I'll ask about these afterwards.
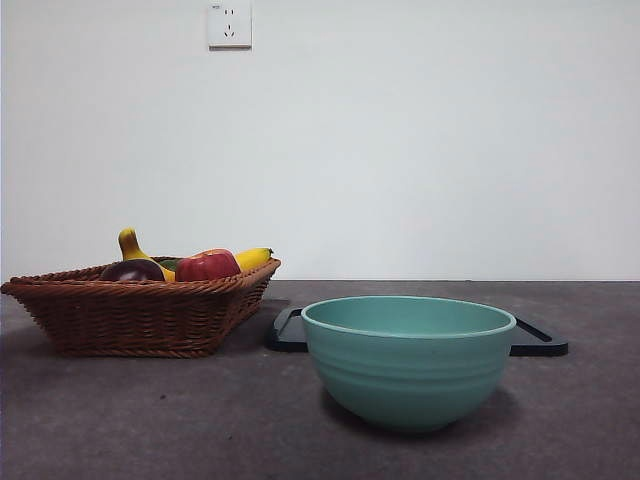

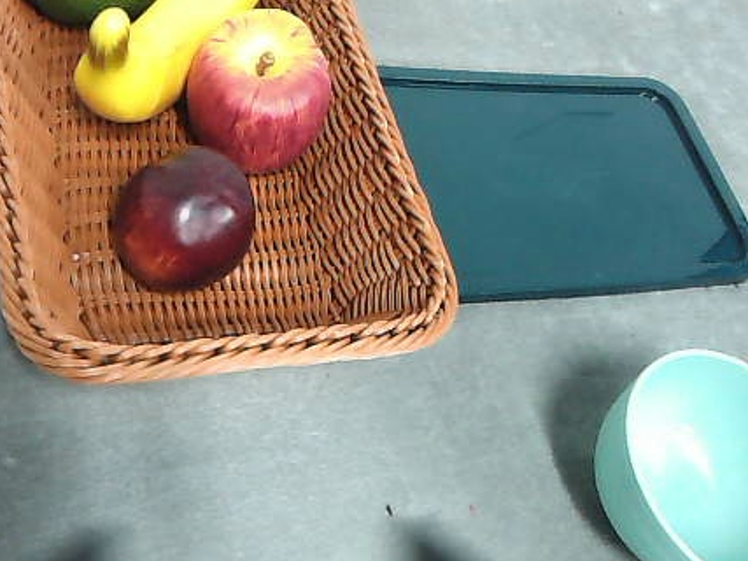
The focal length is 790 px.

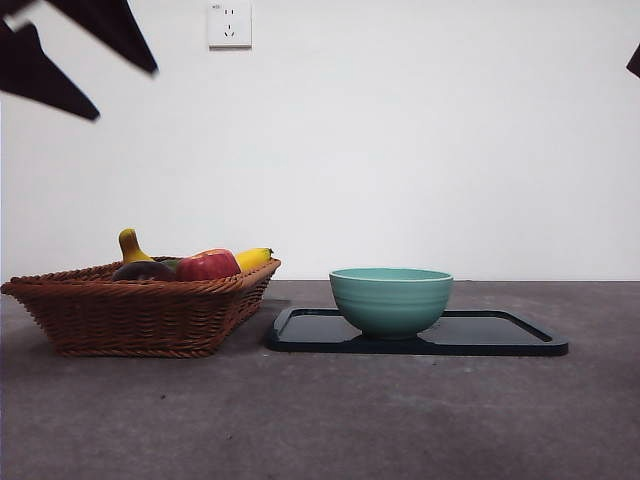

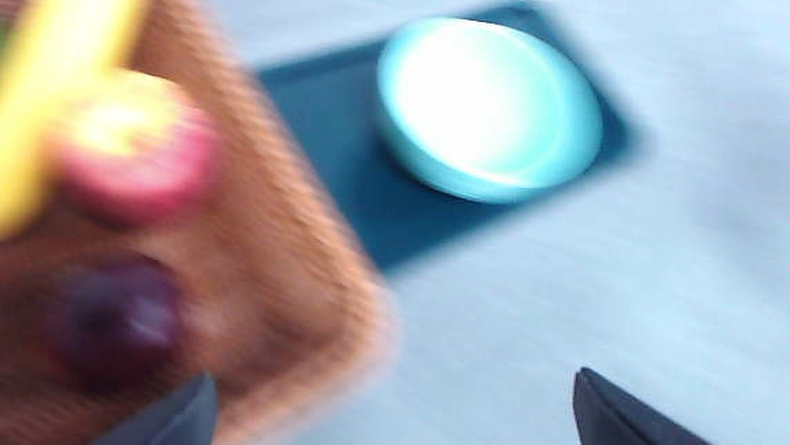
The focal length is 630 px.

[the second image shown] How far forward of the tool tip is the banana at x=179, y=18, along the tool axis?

The banana at x=179, y=18: 315 mm.

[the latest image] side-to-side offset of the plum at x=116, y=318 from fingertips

For the plum at x=116, y=318: 107 mm left.

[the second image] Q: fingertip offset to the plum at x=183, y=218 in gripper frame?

Head 32 mm left, 8 mm up and 221 mm forward.

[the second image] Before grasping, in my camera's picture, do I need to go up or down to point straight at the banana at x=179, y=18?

Head up to aim at the banana at x=179, y=18.

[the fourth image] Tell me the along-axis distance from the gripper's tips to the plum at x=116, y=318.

The plum at x=116, y=318 is 108 mm ahead.

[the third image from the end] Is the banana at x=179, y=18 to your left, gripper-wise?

Yes

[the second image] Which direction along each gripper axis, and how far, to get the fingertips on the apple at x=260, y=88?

That's 0 mm left, 56 mm up and 275 mm forward.

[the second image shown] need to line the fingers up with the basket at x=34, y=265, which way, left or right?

Going by the photo, left.

